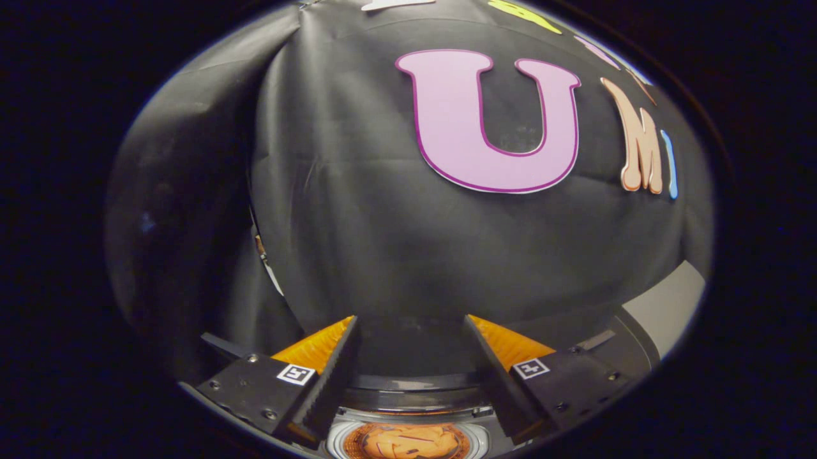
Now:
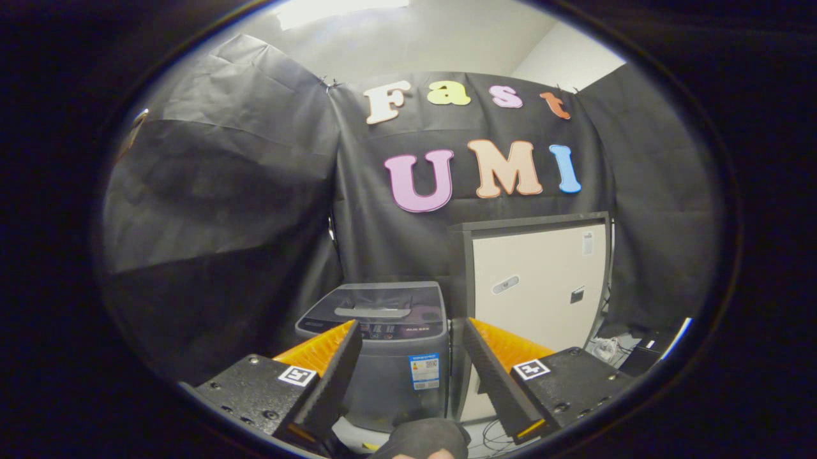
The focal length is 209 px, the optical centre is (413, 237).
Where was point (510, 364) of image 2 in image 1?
on the gripper
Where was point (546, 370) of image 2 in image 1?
on the gripper
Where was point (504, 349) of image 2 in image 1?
on the gripper
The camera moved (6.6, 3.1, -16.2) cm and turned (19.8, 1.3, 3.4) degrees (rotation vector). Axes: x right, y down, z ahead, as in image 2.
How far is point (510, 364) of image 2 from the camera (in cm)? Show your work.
Match in image 1: it moves with the camera, so can't triangulate
Depth by eye: about 7.2 cm
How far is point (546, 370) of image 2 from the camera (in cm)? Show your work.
Match in image 1: it moves with the camera, so can't triangulate
Depth by eye: about 5.4 cm
